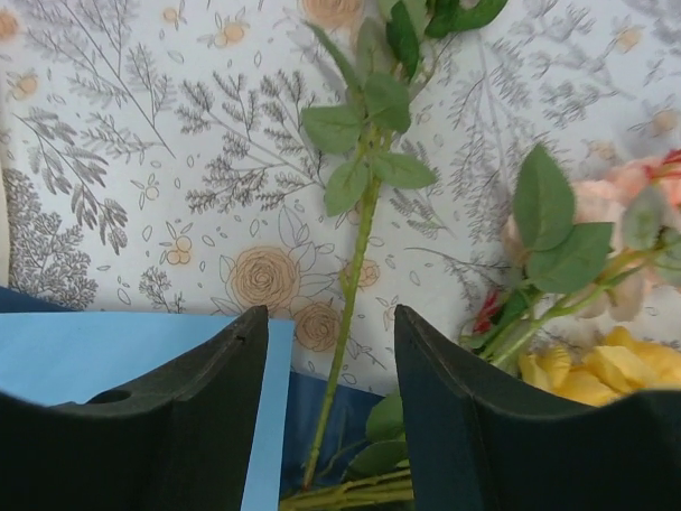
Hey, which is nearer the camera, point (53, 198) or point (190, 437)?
Point (190, 437).

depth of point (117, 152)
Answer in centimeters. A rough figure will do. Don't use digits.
Twenty-six centimetres.

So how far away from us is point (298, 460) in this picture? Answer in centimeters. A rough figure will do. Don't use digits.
Twenty-four centimetres.

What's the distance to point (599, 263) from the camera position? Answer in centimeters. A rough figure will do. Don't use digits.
Twenty centimetres.

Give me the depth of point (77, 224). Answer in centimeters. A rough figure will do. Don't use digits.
Twenty-five centimetres.

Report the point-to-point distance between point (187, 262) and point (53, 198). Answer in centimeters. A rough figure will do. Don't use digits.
Nine centimetres.

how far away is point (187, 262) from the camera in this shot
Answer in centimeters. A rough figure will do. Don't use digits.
Twenty-five centimetres.

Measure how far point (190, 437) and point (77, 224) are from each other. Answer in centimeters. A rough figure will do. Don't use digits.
Twenty-three centimetres.

